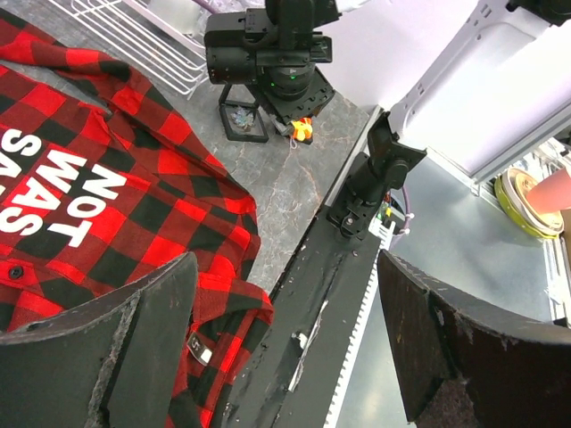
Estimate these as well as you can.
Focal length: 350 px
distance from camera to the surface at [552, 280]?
Roughly 29.6 inches.
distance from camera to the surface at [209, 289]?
Roughly 14.8 inches.
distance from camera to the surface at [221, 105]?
Roughly 22.1 inches.
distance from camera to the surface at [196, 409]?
Roughly 12.0 inches.
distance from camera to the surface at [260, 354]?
Roughly 15.4 inches.
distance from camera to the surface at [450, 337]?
Roughly 3.2 inches.
